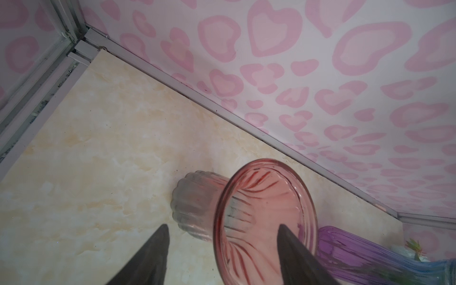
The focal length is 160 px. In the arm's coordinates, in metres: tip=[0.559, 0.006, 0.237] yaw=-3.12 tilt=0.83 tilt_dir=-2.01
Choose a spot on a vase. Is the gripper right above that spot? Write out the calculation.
Vase: at (358, 261)
Going straight down, the gripper lands at: (212, 230)
Error right in the picture ≈ 0.380 m
Error up in the picture ≈ -0.115 m
Picture right, in the arm's axes = (cos(yaw), sin(yaw)) = (cos(-3.12), sin(-3.12)) = (-1.000, -0.022)
Picture up, in the arm's axes = (-sin(yaw), cos(yaw)) = (0.022, -1.000)
Move = error right · picture right + error up · picture up = 0.380 · (-1.000, -0.022) + (-0.115) · (0.022, -1.000) = (-0.383, 0.107) m
New position = tip + move = (0.559, 0.006) + (-0.383, 0.107) = (0.176, 0.113) m
Length of the move = √((-0.383)² + 0.107²) = 0.398 m
Lined up (within 0.02 m)? 0.398 ≥ 0.02, so no
